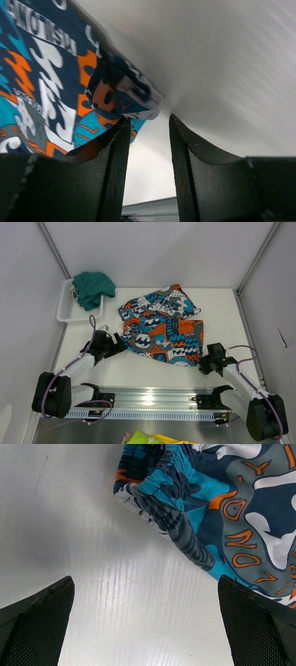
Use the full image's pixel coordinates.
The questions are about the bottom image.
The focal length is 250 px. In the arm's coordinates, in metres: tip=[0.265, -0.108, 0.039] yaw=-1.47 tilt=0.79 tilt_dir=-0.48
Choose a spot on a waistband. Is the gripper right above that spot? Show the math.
Waistband: pixel (165, 491)
Where the gripper would land: (123, 567)
Gap right in the picture ≈ -0.003 m
Gap up in the picture ≈ 0.053 m
Picture right, in the arm's axes = (cos(yaw), sin(yaw)) = (cos(-1.47), sin(-1.47)) = (0.101, -0.995)
Picture up, in the arm's axes = (-sin(yaw), cos(yaw)) = (0.995, 0.101)
Move = gap right × picture right + gap up × picture up = -0.003 × (0.101, -0.995) + 0.053 × (0.995, 0.101) = (0.052, 0.008) m
Goal = tip + move = (0.265, -0.108) + (0.052, 0.008) = (0.317, -0.100) m
Length of the move = √(0.052² + 0.008²) = 0.053 m
Lined up (within 0.02 m)? 0.053 ≥ 0.02, so no
